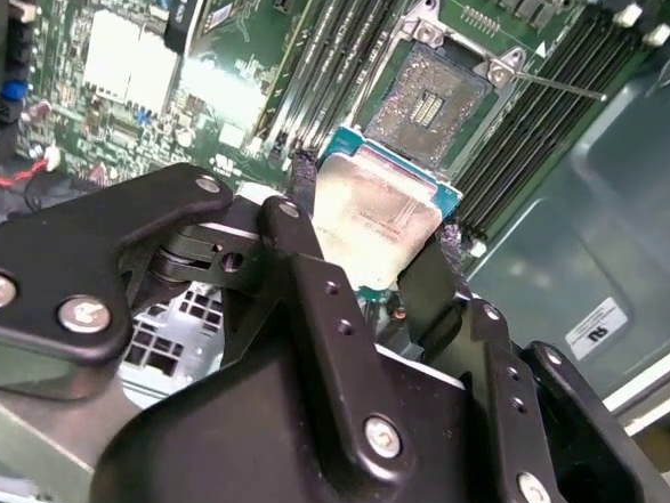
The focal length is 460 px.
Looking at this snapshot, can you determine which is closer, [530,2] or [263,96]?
[530,2]

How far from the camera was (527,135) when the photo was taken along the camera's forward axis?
0.267 metres

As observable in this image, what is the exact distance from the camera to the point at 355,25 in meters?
0.234

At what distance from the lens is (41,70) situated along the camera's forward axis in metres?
0.254

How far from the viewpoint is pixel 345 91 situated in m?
0.255

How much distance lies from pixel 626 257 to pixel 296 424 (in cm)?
20.3

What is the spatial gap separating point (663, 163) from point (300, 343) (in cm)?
21.9

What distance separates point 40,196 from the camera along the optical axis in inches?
11.52

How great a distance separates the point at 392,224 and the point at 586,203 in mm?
159

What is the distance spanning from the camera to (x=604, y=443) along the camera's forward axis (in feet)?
0.293

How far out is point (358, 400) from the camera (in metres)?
0.065

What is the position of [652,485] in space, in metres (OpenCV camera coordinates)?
(0.059, 0.043, 0.083)

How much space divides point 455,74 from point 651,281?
0.141 m

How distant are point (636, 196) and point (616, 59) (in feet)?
0.263

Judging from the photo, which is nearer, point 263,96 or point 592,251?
point 592,251

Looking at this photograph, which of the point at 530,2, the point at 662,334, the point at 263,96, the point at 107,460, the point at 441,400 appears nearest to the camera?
the point at 107,460

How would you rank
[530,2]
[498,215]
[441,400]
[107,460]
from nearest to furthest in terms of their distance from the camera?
[107,460], [441,400], [530,2], [498,215]

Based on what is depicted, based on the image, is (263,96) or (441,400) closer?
(441,400)

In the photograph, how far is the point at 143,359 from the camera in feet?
0.953

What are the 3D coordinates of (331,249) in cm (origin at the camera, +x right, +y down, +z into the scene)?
(-0.1, -0.1, 14.9)

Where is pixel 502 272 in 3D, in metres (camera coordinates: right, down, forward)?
(0.108, 0.013, 0.293)

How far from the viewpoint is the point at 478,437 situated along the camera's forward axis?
7.8cm

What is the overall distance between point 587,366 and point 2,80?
1.068 ft
